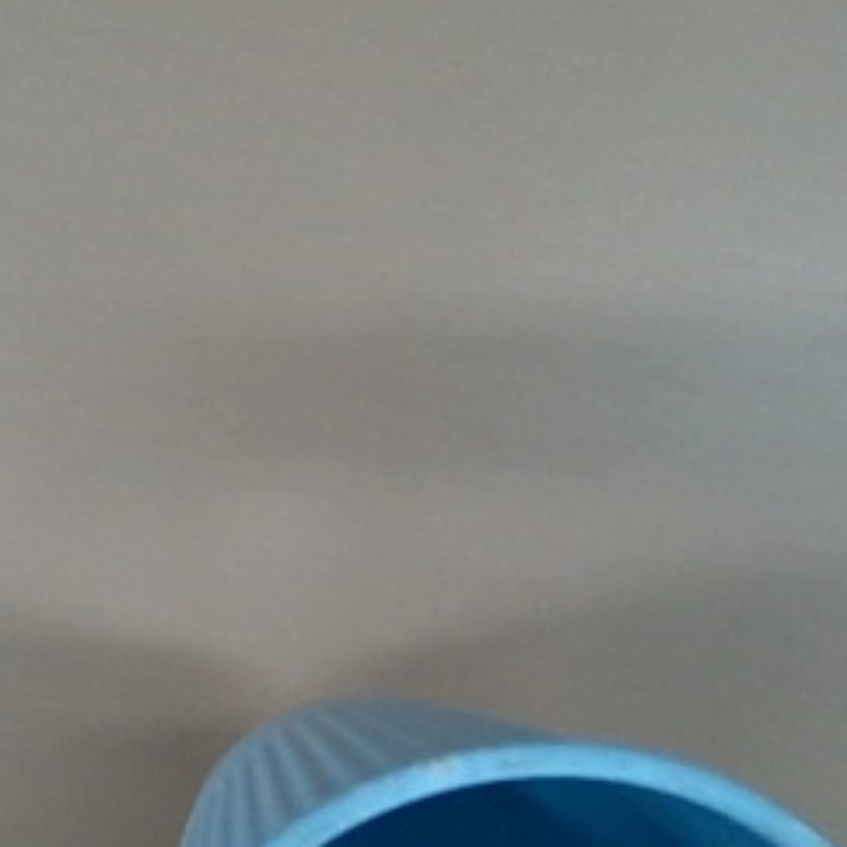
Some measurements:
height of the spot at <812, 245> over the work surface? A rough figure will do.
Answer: Its height is 0 in.
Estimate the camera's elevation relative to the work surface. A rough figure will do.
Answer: The camera is at 10 in.
